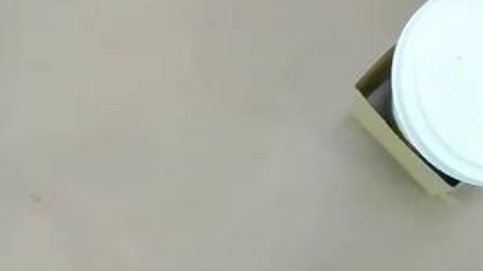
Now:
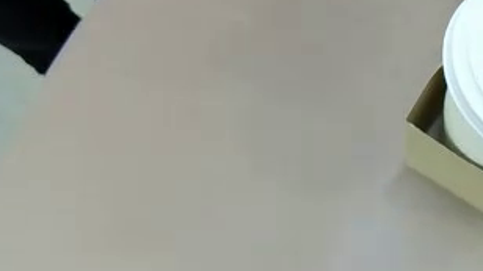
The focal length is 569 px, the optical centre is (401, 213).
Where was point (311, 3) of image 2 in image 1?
out of view
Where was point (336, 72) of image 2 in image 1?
[306, 8]
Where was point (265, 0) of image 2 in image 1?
out of view
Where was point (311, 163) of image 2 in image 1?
[261, 95]
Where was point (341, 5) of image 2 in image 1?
out of view
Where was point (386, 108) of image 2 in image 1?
[347, 56]
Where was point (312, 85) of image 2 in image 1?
[280, 16]
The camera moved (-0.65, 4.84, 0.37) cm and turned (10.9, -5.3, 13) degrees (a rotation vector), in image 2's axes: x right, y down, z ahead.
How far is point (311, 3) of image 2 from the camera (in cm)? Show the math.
Match in image 1: out of view, so can't triangulate
Depth by eye ~ 43.5 cm
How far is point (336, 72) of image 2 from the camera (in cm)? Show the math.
Match in image 1: (306, 8)
Lens distortion: too large to triangulate
Depth by eye ~ 42.2 cm
